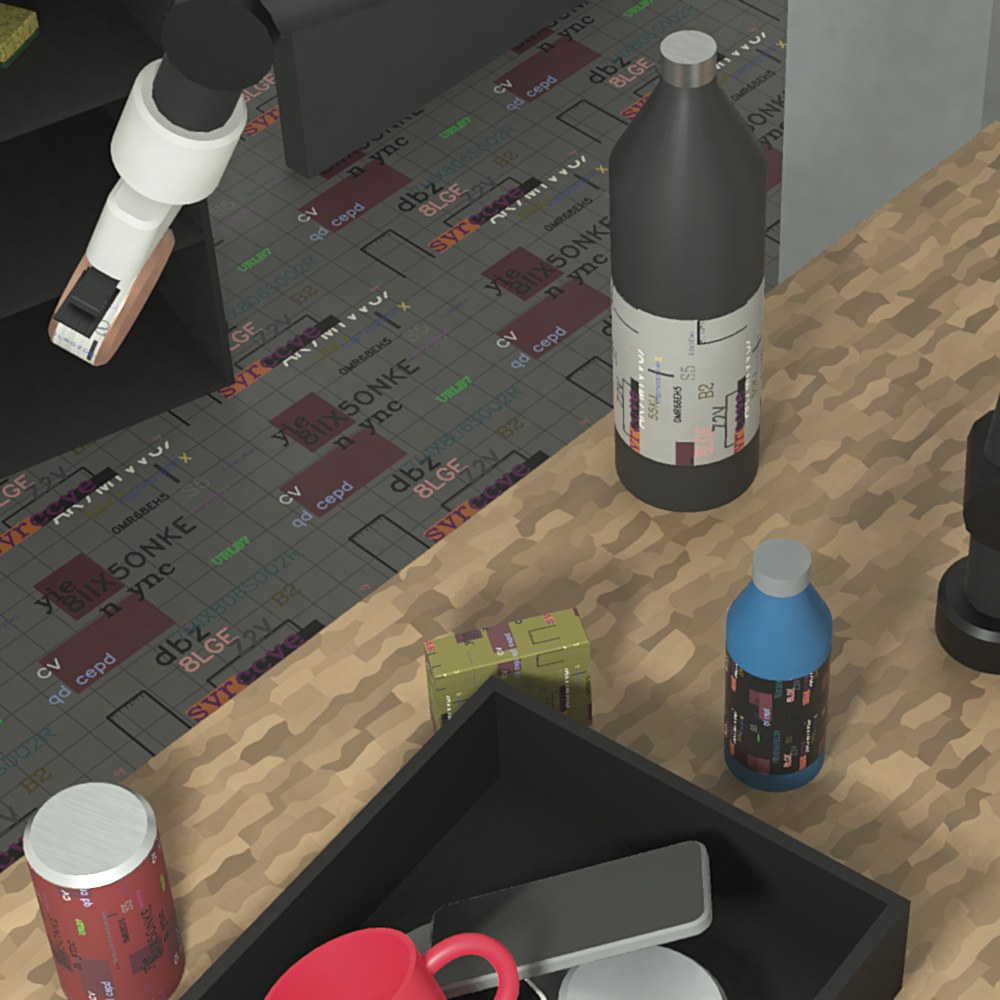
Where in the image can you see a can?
(105, 894)

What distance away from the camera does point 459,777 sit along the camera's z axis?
1.49 meters

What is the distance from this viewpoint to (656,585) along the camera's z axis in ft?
5.36

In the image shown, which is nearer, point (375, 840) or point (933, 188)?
point (375, 840)

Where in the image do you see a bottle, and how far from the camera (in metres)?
[777,672], 1.452 metres

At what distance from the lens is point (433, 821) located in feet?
4.89

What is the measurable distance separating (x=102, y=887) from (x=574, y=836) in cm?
27.8

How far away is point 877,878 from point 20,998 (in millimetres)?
455

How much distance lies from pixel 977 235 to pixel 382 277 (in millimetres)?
1272

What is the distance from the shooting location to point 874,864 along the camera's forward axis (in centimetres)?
148.6

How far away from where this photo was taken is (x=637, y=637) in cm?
160.7

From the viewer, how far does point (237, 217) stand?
3116mm

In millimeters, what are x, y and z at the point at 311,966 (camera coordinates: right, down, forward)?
(-90, 223, 1329)

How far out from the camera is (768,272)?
3010 millimetres

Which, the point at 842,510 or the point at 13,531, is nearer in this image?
the point at 842,510

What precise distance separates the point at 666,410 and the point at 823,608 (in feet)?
0.69

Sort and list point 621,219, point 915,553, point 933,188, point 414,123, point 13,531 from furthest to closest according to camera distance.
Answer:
point 414,123 → point 13,531 → point 933,188 → point 915,553 → point 621,219

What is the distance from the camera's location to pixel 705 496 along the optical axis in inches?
65.63

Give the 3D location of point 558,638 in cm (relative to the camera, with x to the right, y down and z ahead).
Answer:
(3.2, 7.5, 151.3)
